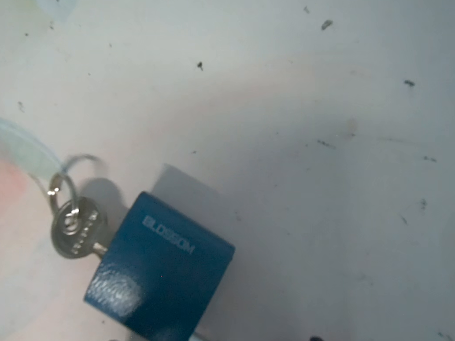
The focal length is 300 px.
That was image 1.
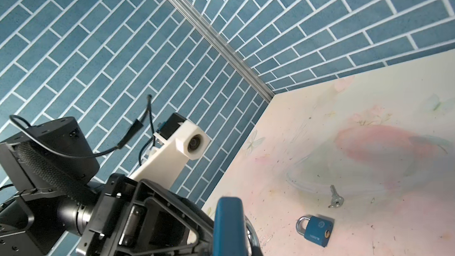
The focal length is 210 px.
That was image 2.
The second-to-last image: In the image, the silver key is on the left.
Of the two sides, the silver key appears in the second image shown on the right.
